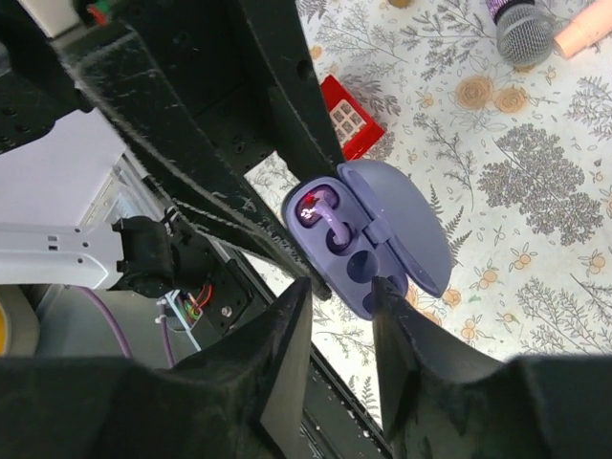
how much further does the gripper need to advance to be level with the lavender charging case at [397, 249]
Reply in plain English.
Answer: Roughly 14 mm.
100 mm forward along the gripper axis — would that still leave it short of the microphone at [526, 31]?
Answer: Yes.
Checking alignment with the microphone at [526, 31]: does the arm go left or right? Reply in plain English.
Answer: Confirmed: right.
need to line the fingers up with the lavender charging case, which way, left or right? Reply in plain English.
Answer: My answer: right.
